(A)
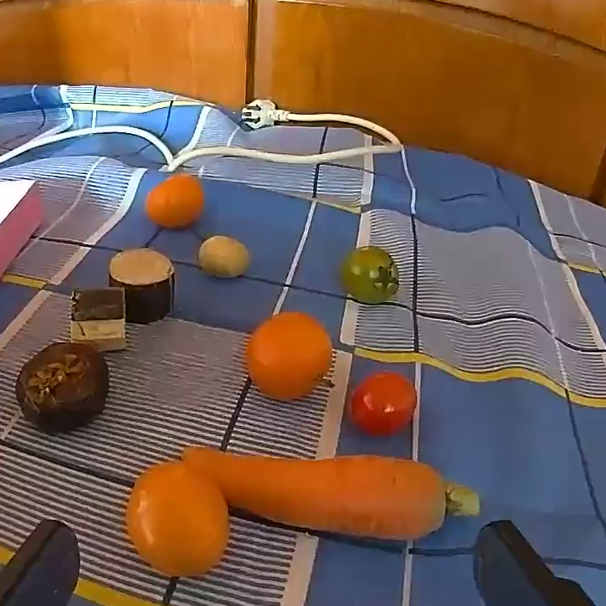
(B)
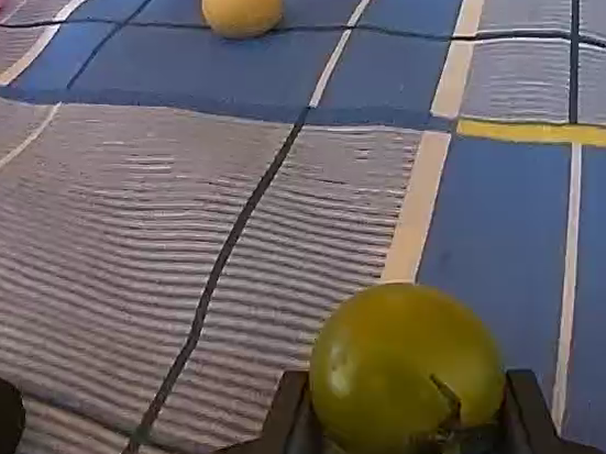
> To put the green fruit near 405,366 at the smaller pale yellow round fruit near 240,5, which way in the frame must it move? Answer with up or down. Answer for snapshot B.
up
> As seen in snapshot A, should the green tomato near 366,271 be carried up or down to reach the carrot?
down
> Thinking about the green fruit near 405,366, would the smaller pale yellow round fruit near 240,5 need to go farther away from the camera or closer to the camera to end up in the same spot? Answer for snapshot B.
closer
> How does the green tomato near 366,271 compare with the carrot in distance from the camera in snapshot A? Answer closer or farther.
farther
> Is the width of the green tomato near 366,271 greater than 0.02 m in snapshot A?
yes
